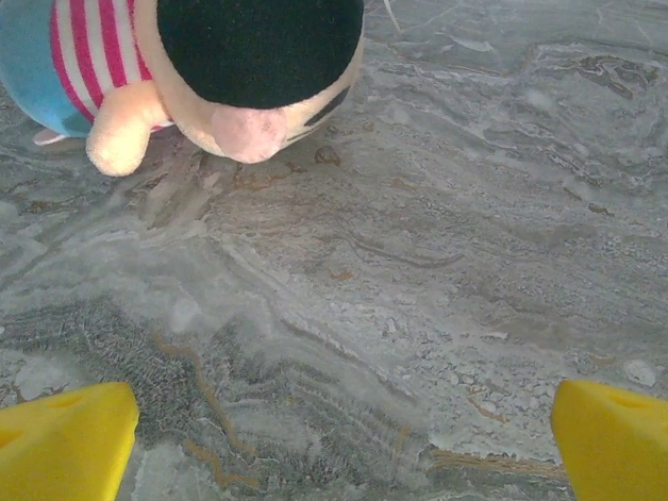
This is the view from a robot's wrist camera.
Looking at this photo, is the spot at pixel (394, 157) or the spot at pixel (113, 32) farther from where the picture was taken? spot at pixel (394, 157)
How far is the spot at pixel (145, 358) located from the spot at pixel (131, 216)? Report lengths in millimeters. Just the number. 75
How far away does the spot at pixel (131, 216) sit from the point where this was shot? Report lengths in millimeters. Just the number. 199
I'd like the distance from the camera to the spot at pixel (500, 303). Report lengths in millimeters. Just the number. 172
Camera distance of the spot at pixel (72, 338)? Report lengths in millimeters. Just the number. 162
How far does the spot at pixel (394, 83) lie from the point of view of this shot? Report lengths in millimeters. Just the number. 265
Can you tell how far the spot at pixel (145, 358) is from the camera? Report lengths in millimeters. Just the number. 158
